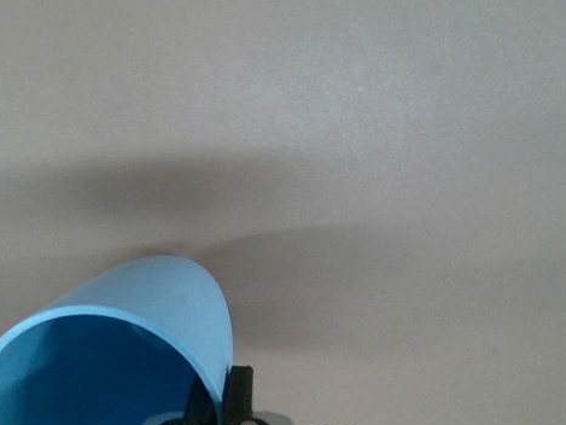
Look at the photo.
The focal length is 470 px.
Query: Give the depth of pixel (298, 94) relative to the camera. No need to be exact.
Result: 25 centimetres
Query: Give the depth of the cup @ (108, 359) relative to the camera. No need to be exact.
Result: 21 centimetres
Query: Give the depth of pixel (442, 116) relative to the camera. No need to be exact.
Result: 25 centimetres
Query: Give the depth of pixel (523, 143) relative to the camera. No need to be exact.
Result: 26 centimetres
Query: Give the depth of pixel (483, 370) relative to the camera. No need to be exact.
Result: 28 centimetres
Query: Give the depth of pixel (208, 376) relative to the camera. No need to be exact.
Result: 13 centimetres
